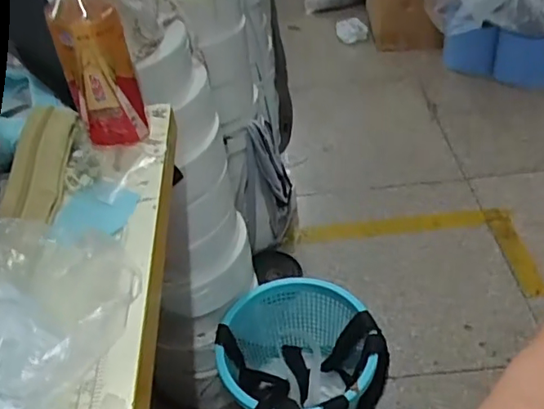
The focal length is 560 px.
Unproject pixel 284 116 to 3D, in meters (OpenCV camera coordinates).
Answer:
(0.031, -0.213, 1.346)

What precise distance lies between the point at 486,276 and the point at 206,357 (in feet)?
2.30

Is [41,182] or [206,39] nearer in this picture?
[41,182]

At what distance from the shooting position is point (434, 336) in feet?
3.87

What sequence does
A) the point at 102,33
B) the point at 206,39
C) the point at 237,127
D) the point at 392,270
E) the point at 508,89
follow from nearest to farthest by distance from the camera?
the point at 102,33 → the point at 206,39 → the point at 237,127 → the point at 392,270 → the point at 508,89

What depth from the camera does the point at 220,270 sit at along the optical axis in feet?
3.06

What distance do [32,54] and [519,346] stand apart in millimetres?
1047

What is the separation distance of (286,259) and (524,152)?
77.6 centimetres

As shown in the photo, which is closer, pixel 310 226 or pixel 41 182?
pixel 41 182

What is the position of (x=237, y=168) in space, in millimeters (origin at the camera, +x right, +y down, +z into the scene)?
(-75, -77, 1203)

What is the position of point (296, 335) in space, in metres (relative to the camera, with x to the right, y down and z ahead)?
(0.048, 0.251, 1.066)

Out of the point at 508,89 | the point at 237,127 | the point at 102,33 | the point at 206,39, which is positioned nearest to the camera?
the point at 102,33

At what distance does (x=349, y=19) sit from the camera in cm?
203.5

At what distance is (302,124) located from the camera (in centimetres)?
163.1

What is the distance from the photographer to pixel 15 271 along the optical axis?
394mm

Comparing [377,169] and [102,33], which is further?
[377,169]

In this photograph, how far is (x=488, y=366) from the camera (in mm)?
1114

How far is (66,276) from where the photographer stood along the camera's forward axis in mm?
412

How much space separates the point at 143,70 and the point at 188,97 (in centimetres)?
8.2

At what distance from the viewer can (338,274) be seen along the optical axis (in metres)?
1.33

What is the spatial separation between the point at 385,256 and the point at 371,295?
0.455ft

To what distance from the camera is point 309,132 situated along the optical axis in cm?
163.7

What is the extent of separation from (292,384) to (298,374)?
0.02 metres
